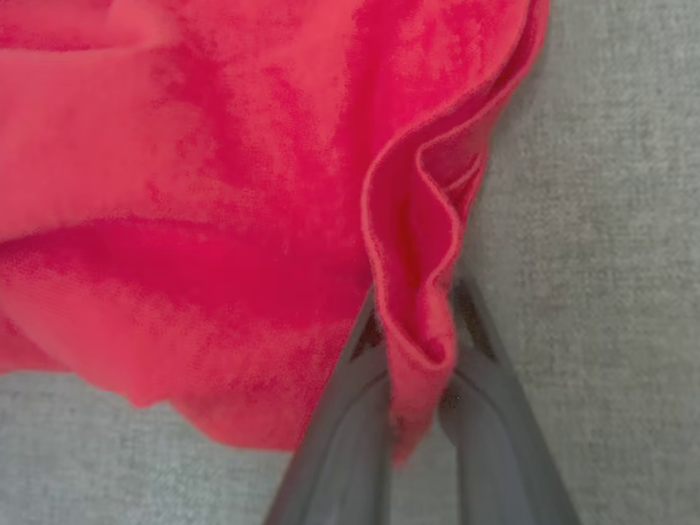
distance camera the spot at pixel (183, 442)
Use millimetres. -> about 113 millimetres
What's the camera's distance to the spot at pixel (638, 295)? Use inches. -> about 3.4 inches
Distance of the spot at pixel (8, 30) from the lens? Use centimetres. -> about 12.9 centimetres
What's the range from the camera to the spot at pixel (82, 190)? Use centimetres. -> about 10.6 centimetres
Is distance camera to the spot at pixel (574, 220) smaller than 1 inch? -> no
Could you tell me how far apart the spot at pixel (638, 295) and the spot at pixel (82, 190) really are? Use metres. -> about 0.097 metres
